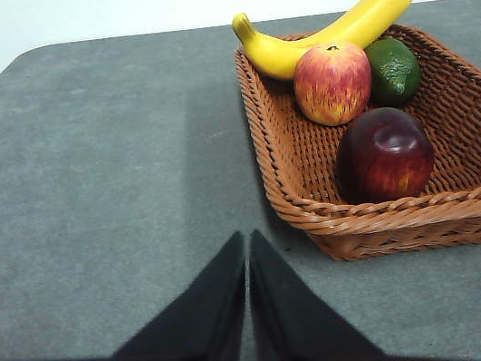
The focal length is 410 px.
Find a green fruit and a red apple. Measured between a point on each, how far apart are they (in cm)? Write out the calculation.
Green fruit: at (392, 69), depth ≈ 37.1 cm
Red apple: at (332, 82), depth ≈ 34.3 cm
Gap across the image ≈ 6.1 cm
Depth gap = 37.1 − 34.3 = 2.8 cm
Total distance = √(gap across the image² + depth gap²) = √(6.1² + 2.8²) = 6.7 cm
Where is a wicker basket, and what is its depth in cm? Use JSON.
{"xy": [387, 217], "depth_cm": 20.7}
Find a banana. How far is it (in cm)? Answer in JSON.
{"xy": [340, 24], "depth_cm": 40.6}
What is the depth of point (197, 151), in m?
0.38
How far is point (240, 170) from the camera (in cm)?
35.0
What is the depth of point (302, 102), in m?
0.37
